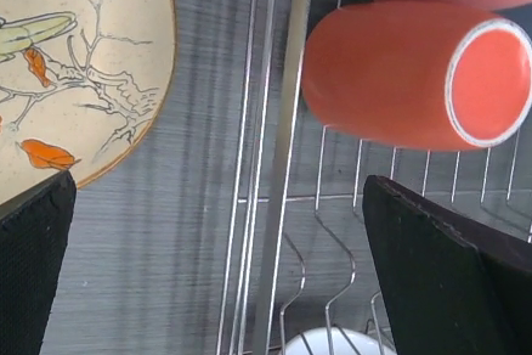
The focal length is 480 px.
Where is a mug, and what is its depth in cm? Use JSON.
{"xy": [418, 75], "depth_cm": 20.9}
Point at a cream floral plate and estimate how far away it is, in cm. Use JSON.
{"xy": [10, 27], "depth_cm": 24.3}
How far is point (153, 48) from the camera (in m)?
0.261
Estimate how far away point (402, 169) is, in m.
0.368
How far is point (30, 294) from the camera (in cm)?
11.5
